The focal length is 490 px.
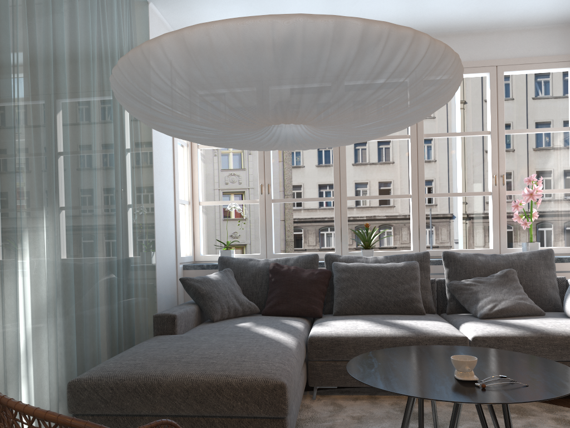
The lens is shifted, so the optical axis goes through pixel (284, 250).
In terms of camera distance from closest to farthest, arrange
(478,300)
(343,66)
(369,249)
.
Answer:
(343,66)
(478,300)
(369,249)

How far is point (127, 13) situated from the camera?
10.8ft

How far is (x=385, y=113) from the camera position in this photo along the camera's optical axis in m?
1.91

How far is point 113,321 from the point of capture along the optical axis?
2989 millimetres

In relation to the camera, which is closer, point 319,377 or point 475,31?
point 319,377

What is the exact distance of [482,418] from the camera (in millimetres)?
1728

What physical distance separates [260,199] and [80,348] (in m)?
2.34

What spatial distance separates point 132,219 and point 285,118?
1758 millimetres

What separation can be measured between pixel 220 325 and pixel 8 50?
194cm

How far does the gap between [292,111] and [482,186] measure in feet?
176

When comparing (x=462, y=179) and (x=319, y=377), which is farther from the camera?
(x=462, y=179)

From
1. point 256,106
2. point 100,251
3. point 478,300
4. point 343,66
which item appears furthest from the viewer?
point 478,300

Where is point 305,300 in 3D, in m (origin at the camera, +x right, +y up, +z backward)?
(0.15, -0.36, -3.62)

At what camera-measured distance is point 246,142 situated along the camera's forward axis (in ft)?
7.56

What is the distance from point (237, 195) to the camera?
206ft

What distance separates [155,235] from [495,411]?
255 cm

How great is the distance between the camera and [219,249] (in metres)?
63.2

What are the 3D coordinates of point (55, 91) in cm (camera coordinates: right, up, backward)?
(-113, 79, -243)

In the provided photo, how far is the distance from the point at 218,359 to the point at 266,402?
393 millimetres

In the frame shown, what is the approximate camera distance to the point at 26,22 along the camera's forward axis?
2213mm

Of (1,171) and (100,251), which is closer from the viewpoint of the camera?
(1,171)

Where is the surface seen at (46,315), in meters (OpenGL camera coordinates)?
(-1.12, -0.30, -2.31)

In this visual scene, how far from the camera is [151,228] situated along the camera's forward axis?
3609 millimetres
